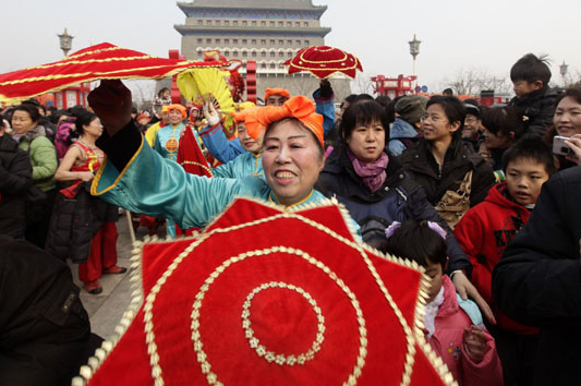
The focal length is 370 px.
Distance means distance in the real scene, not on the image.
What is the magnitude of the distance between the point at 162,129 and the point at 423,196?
4287 millimetres

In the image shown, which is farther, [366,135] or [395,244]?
[366,135]

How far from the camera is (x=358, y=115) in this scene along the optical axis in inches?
90.1

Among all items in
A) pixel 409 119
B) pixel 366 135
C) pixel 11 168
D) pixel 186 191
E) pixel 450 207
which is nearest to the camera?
pixel 186 191

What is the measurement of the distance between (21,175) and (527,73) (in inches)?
202

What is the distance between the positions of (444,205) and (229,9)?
64.3 metres

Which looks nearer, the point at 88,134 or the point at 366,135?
the point at 366,135

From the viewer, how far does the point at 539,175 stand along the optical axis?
7.24 feet

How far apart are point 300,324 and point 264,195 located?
901 mm

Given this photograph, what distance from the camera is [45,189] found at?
12.8 feet

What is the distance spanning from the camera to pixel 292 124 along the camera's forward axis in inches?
57.8

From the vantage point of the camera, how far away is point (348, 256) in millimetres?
807

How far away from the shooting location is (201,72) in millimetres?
2739

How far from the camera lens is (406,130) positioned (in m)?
3.91

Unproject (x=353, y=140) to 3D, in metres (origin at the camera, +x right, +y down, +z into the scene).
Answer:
(0.39, -0.33, 2.30)

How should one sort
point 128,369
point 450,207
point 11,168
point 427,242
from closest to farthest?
point 128,369
point 427,242
point 450,207
point 11,168

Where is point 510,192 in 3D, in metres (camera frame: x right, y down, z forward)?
(1.34, 0.00, 2.32)

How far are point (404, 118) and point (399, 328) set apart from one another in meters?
3.73

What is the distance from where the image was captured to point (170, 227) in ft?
12.3

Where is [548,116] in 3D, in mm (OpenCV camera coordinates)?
(2453, -733, 3618)

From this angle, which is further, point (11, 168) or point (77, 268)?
point (77, 268)

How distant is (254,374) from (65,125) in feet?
16.9

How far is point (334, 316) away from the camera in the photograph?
0.73m
